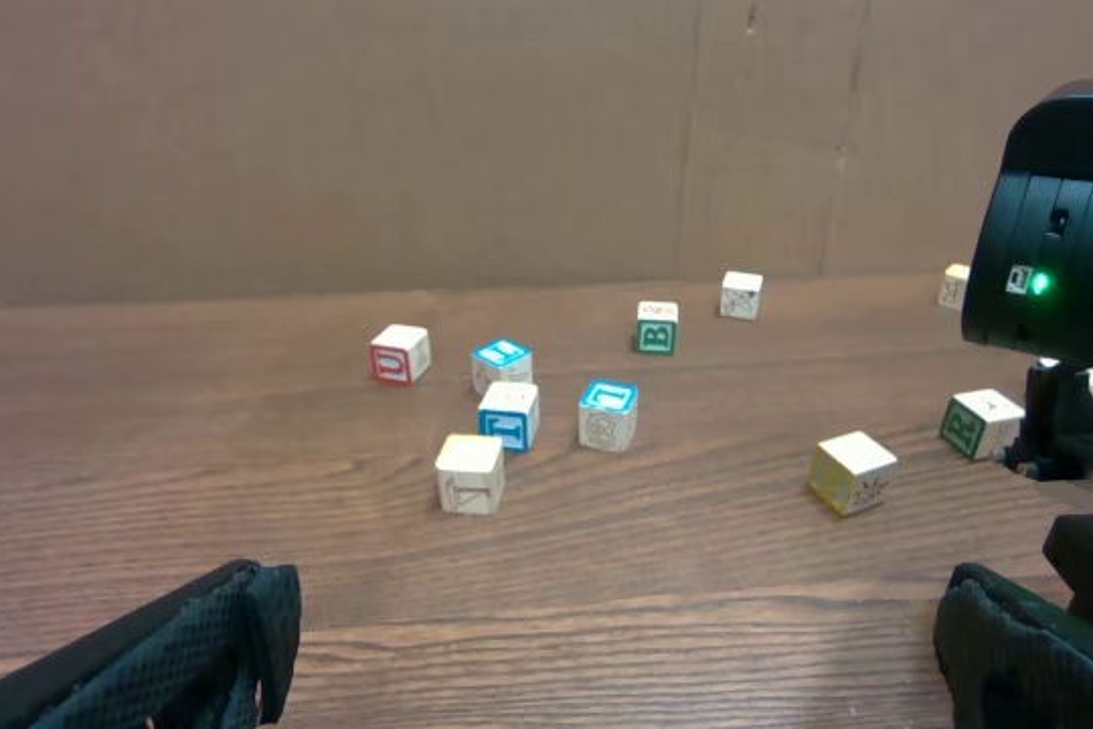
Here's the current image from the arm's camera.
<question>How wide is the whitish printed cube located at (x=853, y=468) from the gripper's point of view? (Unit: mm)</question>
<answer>42 mm.</answer>
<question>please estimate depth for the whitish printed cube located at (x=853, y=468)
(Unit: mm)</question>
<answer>341 mm.</answer>
